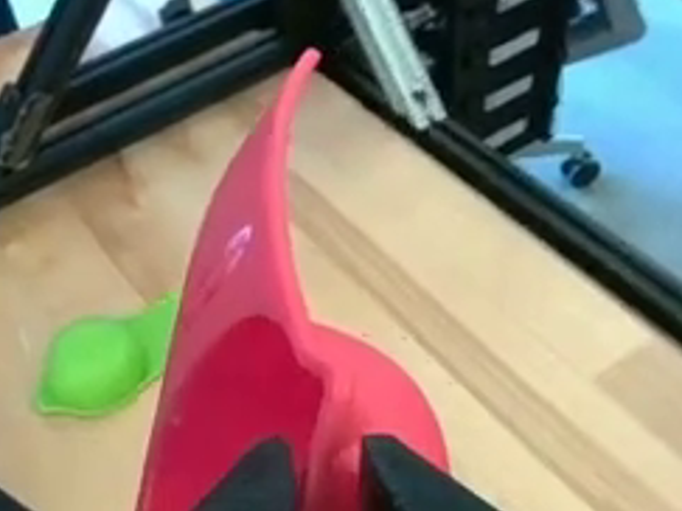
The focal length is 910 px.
Range to point (484,374) (cm)?
~43.4 cm
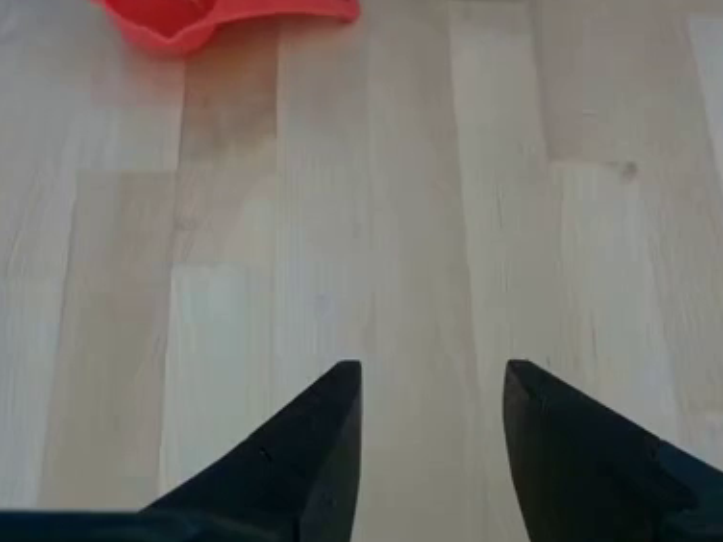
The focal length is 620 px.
Range to point (45,198) (cm)?
~29.7 cm
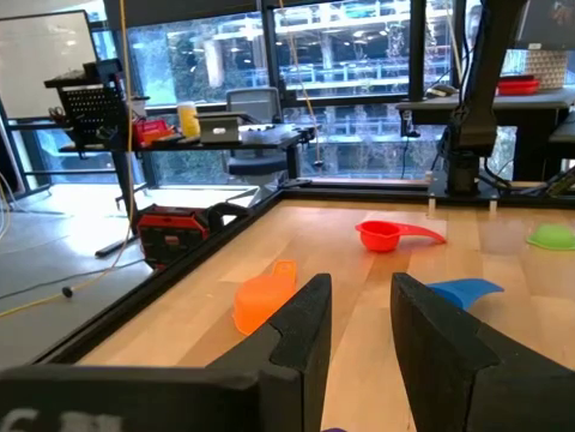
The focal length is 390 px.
Range to point (362,46) (cm)?
~312.6 cm
